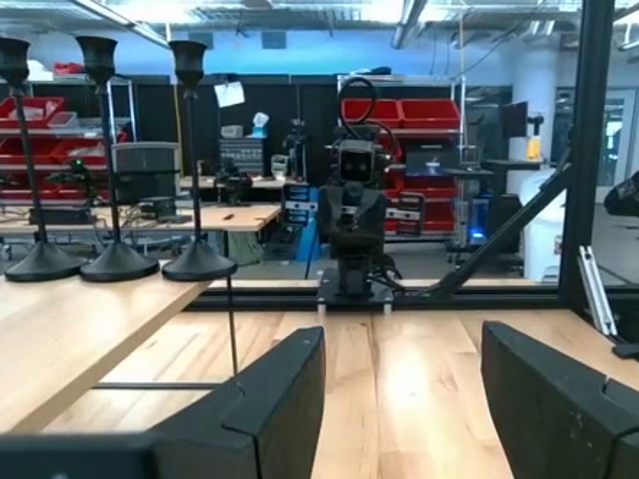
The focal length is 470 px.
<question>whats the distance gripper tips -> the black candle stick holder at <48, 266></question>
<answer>0.43 metres</answer>
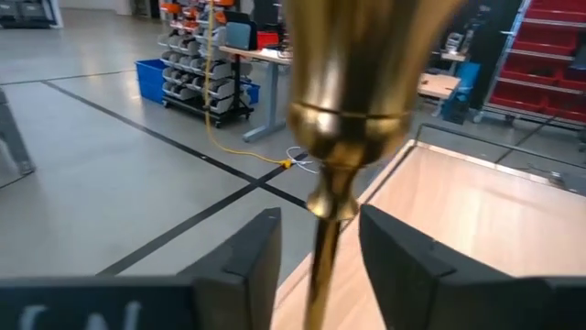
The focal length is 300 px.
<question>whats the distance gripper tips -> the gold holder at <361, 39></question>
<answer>0.06 metres</answer>
